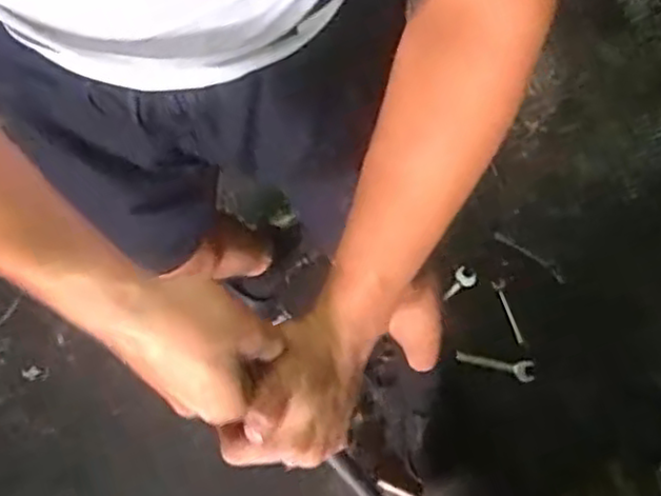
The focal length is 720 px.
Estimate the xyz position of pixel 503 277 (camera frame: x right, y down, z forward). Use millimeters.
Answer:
(341, 58, 1412)

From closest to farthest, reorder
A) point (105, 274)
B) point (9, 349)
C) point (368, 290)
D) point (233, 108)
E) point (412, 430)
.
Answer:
1. point (105, 274)
2. point (368, 290)
3. point (233, 108)
4. point (412, 430)
5. point (9, 349)

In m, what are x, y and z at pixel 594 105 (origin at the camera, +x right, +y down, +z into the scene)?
(0.559, -0.301, 1.510)

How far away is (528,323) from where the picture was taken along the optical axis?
1.38 meters

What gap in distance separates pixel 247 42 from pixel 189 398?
0.24 metres

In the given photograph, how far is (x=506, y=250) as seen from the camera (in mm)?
1431

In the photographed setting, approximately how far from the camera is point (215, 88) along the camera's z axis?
53.3 cm

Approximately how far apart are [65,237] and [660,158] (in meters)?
1.33

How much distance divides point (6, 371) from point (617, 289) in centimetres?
118.6

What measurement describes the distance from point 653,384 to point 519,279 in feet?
1.01

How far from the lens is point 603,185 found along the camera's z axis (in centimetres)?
143.9

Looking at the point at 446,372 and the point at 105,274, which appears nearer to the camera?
the point at 105,274

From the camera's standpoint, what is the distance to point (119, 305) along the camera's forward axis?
1.193 ft

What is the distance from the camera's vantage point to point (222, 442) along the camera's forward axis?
0.46 meters

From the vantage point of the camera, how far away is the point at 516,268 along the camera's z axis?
1.42m

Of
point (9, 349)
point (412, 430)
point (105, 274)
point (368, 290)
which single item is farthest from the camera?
point (9, 349)

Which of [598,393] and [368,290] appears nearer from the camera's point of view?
[368,290]

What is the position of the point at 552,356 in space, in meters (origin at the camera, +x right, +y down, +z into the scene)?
(0.418, 0.205, 1.347)

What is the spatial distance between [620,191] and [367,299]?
1.13 metres

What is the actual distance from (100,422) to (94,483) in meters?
0.11

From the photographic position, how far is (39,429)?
4.541 feet

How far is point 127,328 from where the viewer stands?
367mm

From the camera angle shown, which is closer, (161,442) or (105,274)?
(105,274)
